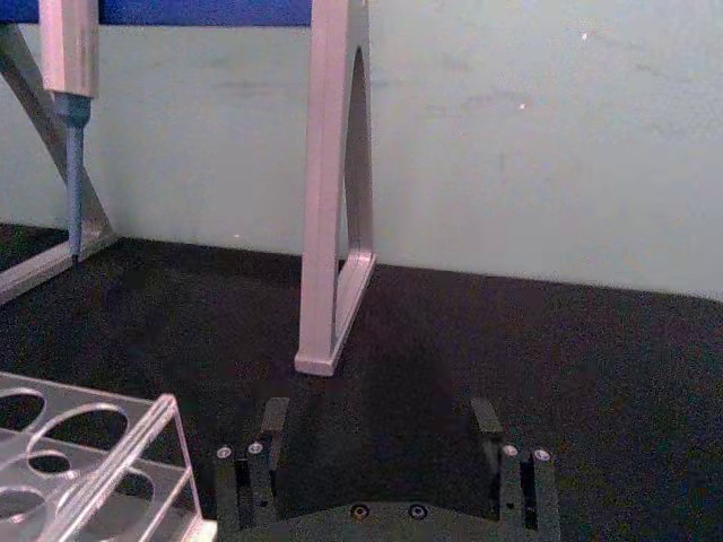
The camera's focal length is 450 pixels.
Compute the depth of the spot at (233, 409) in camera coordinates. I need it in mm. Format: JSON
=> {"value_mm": 268}
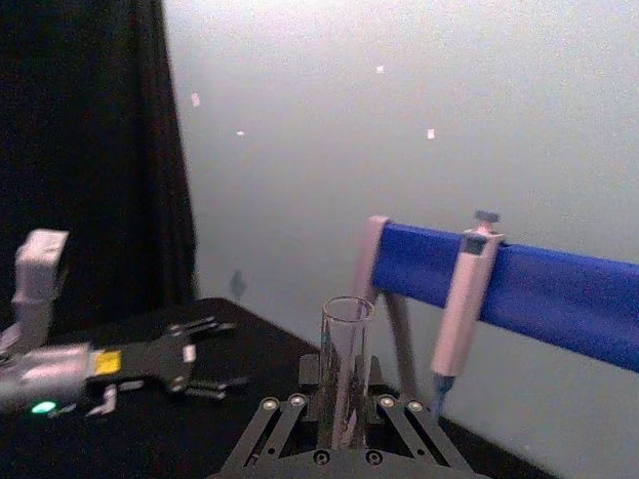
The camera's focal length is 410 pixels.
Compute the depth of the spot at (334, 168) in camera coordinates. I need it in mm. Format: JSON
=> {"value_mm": 627}
